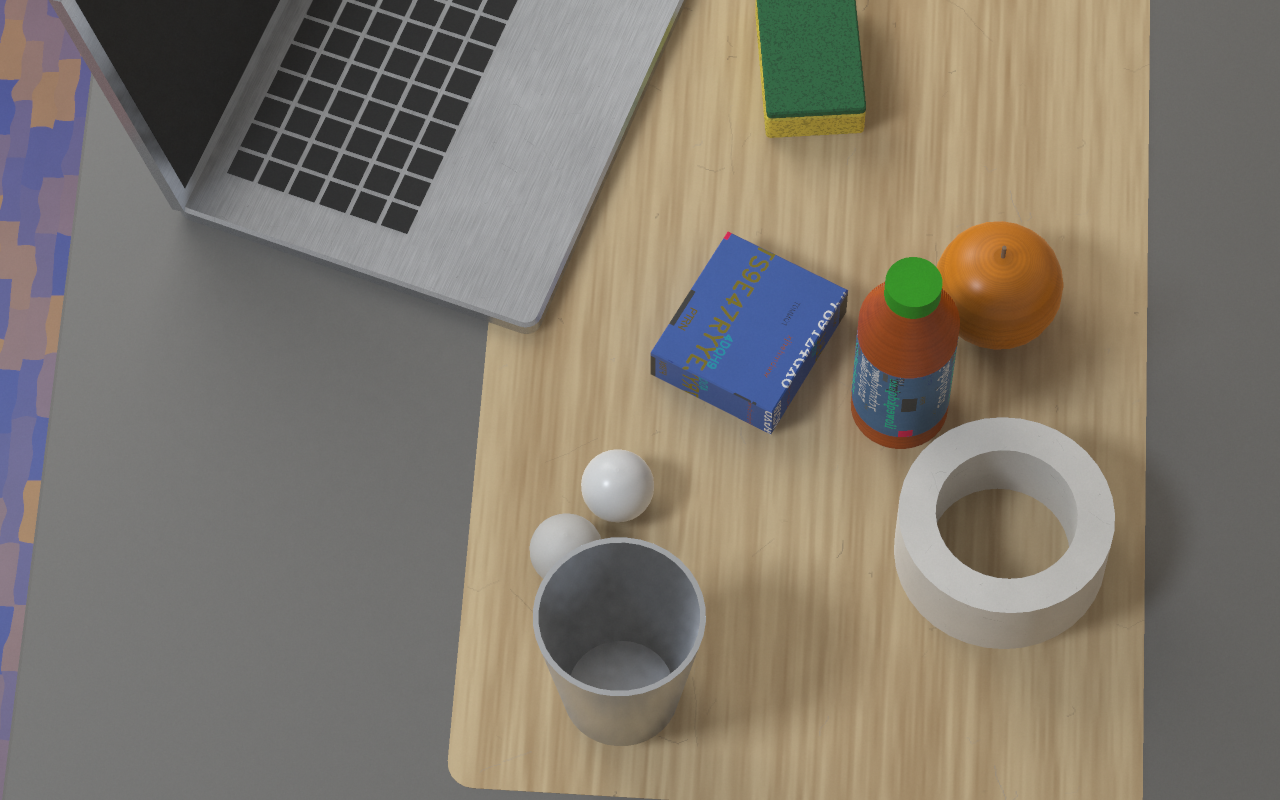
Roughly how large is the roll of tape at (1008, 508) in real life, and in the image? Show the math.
Real span ≈ 12.4 cm
Edge pixels: (976, 644), (1029, 421)
Span in the image = √((1029 - 976)² + (644 - 421)²) = 229 px
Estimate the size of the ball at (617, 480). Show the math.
Real span ≈ 3.9 cm
Edge pixels: (617, 449), (617, 521)
Span in the image = 521 - 449 = 72 px
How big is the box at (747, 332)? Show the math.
Real span ≈ 9.3 cm
Edge pixels: (705, 401), (791, 262)
Span in the image = √((791 - 705)² + (401 - 262)²) = 163 px
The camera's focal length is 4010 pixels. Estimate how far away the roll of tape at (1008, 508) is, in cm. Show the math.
Distance from the camera = focal length × real span / span in the image = 4010 × 12.4 / 229 = 217.1 cm
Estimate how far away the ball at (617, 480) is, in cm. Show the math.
Distance from the camera = focal length × real span / span in the image = 4010 × 3.9 / 72 = 217.2 cm
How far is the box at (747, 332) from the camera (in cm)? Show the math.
Distance from the camera = focal length × real span / span in the image = 4010 × 9.3 / 163 = 228.8 cm
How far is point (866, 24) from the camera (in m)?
2.339
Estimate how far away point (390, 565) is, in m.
2.184
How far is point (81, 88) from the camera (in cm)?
315.3
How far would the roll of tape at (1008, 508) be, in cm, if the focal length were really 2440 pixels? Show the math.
Distance from the camera = focal length × real span / span in the image = 2440 × 12.4 / 229 = 132.1 cm
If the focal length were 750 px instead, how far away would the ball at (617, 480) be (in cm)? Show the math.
Distance from the camera = focal length × real span / span in the image = 750 × 3.9 / 72 = 40.6 cm
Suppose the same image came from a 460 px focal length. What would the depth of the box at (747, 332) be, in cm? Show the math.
Distance from the camera = focal length × real span / span in the image = 460 × 9.3 / 163 = 26.2 cm
